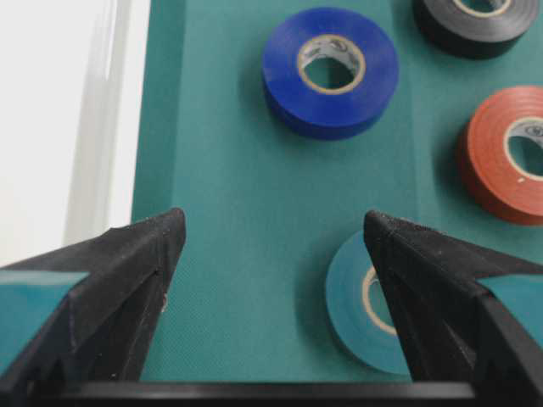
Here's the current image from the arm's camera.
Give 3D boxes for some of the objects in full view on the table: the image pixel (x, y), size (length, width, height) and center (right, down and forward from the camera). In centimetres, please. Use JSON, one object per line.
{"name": "blue tape roll", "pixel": [310, 112], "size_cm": [7.3, 7.2, 2.0], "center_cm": [3.1, -7.0, 29.8]}

